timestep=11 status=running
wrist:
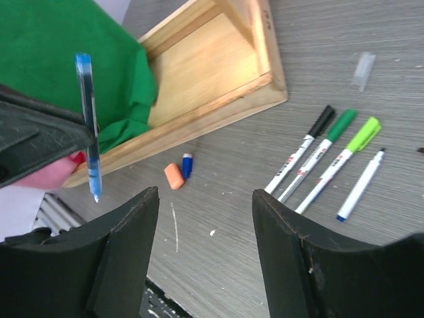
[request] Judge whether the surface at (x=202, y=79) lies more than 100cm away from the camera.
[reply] No.
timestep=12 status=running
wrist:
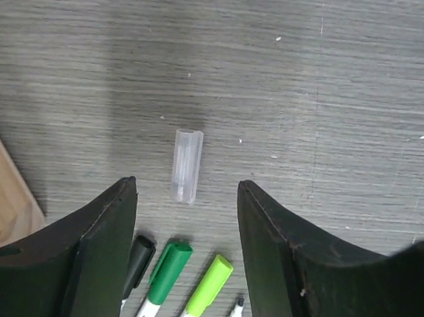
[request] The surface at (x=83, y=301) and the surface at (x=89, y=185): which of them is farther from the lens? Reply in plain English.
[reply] The surface at (x=89, y=185) is more distant.
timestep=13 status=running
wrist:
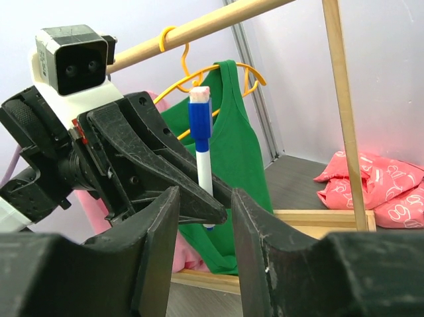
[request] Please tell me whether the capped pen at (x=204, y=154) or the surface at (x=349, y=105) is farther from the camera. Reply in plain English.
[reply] The surface at (x=349, y=105).
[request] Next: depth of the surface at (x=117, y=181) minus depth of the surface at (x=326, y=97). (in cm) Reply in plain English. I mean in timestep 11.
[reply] About 22.0cm further away.
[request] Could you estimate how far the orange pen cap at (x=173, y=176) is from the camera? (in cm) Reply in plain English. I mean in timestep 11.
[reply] 41.9cm, roughly.
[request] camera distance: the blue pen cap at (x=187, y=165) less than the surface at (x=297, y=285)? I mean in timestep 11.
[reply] No.
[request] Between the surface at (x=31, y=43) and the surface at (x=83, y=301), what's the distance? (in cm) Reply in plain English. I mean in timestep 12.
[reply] The distance is about 15.1cm.
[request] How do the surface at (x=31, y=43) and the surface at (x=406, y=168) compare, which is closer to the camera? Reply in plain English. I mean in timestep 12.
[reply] The surface at (x=31, y=43).
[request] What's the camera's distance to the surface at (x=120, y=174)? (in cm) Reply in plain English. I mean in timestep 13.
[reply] That's 19.9cm.
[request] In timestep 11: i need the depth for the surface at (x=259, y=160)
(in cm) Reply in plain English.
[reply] The camera is 35.2cm from the surface at (x=259, y=160).
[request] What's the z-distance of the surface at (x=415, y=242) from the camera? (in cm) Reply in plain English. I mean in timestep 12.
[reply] 22.8cm, roughly.
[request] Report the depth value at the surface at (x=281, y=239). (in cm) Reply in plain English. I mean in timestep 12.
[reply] 8.4cm or so.
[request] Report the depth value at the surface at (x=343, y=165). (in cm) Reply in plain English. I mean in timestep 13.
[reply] Roughly 78.2cm.
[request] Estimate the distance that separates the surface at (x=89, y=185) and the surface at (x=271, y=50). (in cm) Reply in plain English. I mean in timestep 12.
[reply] Approximately 12.6cm.
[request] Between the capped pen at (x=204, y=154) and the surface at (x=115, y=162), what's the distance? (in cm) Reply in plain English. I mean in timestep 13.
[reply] Somewhere around 7.4cm.
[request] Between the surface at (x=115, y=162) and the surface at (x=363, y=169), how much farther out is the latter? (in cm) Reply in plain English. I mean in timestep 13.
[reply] About 46.8cm further away.
